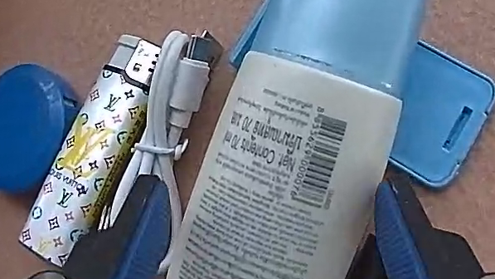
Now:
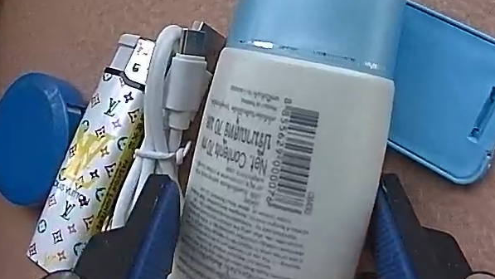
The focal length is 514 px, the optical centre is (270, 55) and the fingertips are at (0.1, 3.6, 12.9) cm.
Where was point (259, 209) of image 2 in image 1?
[282, 201]
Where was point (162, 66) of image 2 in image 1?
[170, 68]
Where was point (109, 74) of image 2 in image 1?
[109, 71]
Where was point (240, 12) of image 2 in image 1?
[265, 23]
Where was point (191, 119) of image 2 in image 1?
[191, 119]
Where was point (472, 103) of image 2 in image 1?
[446, 118]
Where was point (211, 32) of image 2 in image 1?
[212, 40]
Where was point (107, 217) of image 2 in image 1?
[105, 206]
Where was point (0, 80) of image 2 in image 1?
out of view
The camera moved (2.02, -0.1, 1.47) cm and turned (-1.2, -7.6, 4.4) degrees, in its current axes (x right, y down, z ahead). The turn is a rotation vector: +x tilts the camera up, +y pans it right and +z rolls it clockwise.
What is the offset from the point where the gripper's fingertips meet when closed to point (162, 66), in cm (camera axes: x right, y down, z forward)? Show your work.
Same point in image 1: (170, 68)
Lens distortion: small
With the camera's turn undone = (170, 68) rotated by (1.2, 7.6, -4.4) degrees = (240, 62)
Disparity in x = 240 - 162 = 78 px
Pixels from centre = 240 - 270 = -30 px
Depth = (focal length * move right - pixels from centre * move ahead) / disparity = (514 * 2.02 - (-30) * 1.47) / 78 = (1038.28 - (-44.1)) / 78 = 1082.38 / 78 = 13.9 cm
Right of the camera = (x - centre x) * depth / focal length = (162 - 270) * 13.9 / 514 = -2.9 cm
Down from the camera = (y - centre y) * depth / focal length = (66 - 55) * 13.9 / 514 = 0.3 cm
From the fingertips = (right, down, depth) - fingertips = (-2.9, 0.3, 13.9) - (0.1, 3.6, 12.9) = (-3.0, -3.3, 1.0) cm
Between the fingers? no
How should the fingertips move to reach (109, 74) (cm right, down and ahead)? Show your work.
Same point in image 1: (109, 71)
Lens distortion: small
With the camera's turn undone = (109, 71) rotated by (1.2, 7.6, -4.4) degrees = (183, 69)
Disparity in x = 183 - 109 = 74 px
Pixels from centre = 183 - 270 = -87 px
Depth = (focal length * move right - pixels from centre * move ahead) / disparity = (514 * 2.02 - (-87) * 1.47) / 74 = (1038.28 - (-127.89)) / 74 = 1166.17 / 74 = 15.8 cm
Right of the camera ≈ -5.1 cm
Down from the camera ≈ 0.6 cm
From the fingertips = (right, down, depth) - fingertips = (-5.1, 0.6, 15.8) - (0.1, 3.6, 12.9) = (-5.2, -3.0, 2.9) cm
Between the fingers? no
